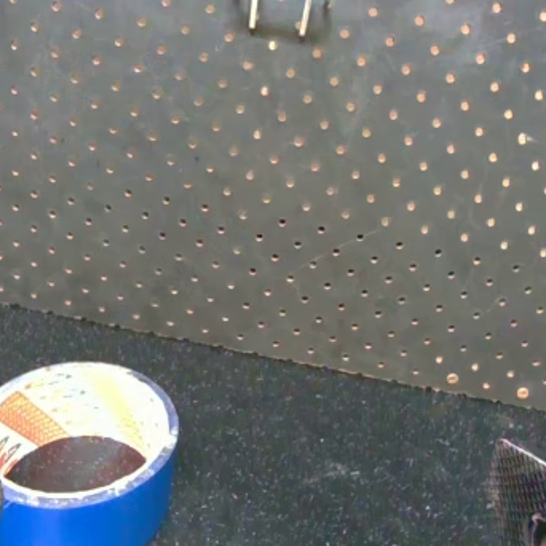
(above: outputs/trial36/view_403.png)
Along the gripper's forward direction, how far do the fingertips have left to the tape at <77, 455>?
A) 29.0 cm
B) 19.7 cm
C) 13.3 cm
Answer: C) 13.3 cm
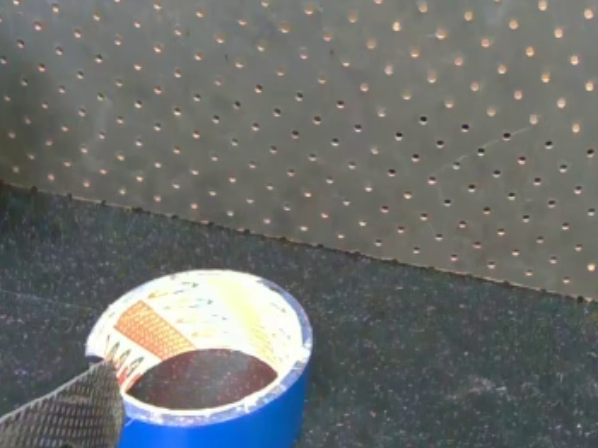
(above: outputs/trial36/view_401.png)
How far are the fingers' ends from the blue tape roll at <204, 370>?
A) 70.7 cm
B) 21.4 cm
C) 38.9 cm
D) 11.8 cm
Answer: B) 21.4 cm
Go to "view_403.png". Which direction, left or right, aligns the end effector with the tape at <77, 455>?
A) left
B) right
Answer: A) left
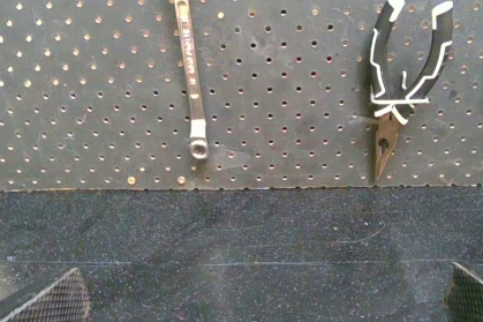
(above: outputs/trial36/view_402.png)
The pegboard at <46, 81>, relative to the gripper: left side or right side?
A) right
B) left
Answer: B) left
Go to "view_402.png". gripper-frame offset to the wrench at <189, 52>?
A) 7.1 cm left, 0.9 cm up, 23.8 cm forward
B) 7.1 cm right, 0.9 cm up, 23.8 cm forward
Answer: A) 7.1 cm left, 0.9 cm up, 23.8 cm forward
